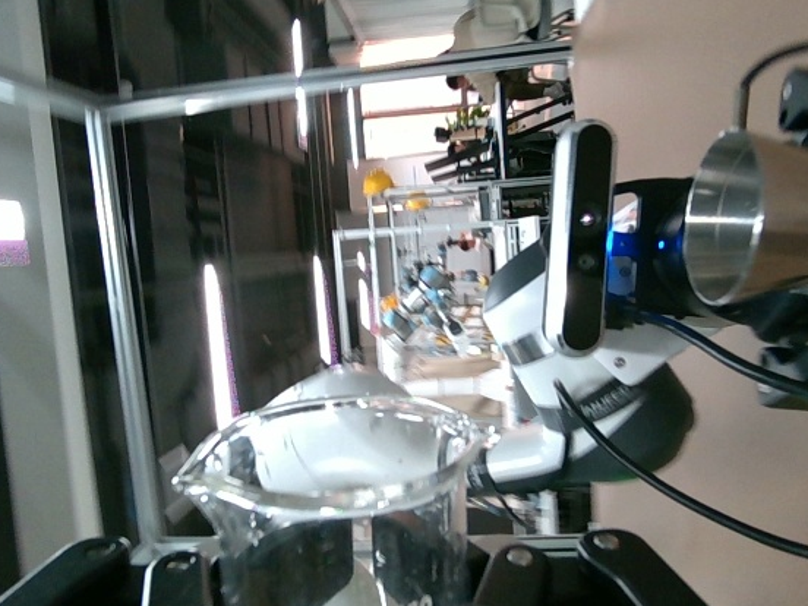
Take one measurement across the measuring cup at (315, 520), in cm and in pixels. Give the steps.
Physical span ≈ 5.0 cm
Endpoints: (210, 520), (464, 520)
Span in the image = 464 - 210 = 254 px
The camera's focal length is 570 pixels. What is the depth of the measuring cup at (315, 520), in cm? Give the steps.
Depth = focal length · physical span / span in the image = 570 · 5.0 / 254 = 11.2 cm
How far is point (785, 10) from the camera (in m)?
0.450
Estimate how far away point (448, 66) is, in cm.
129.3
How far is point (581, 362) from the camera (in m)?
0.304
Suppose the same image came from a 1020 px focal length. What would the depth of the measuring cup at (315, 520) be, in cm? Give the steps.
Depth = focal length · physical span / span in the image = 1020 · 5.0 / 254 = 20.1 cm
